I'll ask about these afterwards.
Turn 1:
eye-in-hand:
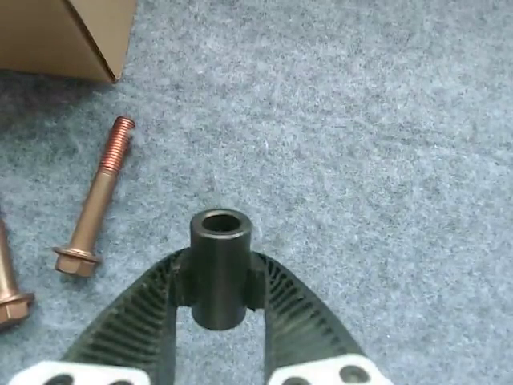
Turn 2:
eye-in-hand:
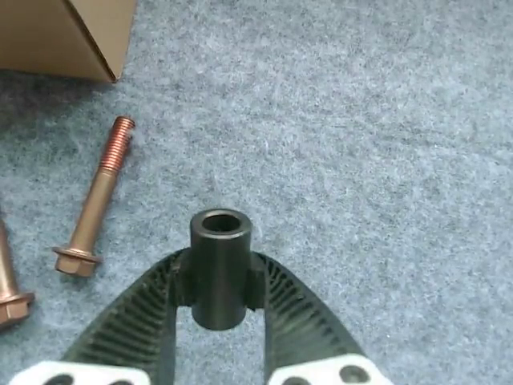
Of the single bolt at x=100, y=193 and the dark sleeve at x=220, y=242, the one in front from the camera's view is the dark sleeve.
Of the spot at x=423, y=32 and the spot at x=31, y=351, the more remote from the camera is the spot at x=423, y=32.
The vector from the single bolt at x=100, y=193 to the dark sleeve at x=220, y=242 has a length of 8.6 cm.
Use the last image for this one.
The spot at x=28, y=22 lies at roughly 13.8 cm from the camera.
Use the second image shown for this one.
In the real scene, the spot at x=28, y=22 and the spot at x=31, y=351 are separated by 13.4 cm, point to point.
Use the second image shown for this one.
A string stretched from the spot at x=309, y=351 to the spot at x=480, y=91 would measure 18.0 cm.
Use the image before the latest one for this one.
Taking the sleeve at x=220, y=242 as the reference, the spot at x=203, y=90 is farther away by 8.4 cm.
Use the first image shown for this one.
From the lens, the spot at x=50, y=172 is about 17.2 cm away.
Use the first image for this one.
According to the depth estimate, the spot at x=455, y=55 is 19.9 cm from the camera.
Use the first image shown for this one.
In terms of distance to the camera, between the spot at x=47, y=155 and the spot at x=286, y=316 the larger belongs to the spot at x=47, y=155.
